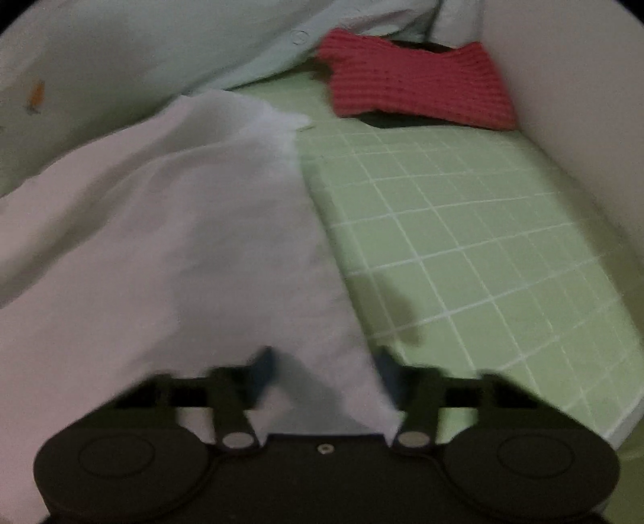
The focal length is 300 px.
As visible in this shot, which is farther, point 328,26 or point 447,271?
point 328,26

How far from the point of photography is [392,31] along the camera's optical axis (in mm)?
357

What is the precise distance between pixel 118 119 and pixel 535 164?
2.088 ft

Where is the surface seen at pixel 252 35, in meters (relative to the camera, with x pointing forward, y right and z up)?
(0.325, -0.113, 0.365)

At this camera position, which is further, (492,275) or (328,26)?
(328,26)

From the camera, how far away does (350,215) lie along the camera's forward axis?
0.239 metres

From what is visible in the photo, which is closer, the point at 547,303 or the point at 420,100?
the point at 547,303

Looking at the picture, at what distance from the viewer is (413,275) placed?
204mm

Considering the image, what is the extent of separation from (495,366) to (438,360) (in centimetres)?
4.0

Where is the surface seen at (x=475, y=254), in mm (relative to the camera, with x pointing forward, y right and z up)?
(215, 116, 20)

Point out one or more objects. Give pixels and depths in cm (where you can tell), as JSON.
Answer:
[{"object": "green mat", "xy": [463, 242], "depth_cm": 22.2}, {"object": "pale wall", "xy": [564, 101]}]

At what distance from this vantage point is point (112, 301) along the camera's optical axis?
7.19 inches

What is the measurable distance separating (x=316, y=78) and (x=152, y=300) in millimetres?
461

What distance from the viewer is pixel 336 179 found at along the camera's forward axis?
0.268 metres

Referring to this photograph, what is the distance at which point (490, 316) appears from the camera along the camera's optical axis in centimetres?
18.3

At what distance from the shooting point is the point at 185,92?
0.381 metres

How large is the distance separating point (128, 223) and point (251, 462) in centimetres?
25.2

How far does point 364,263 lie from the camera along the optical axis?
0.693ft
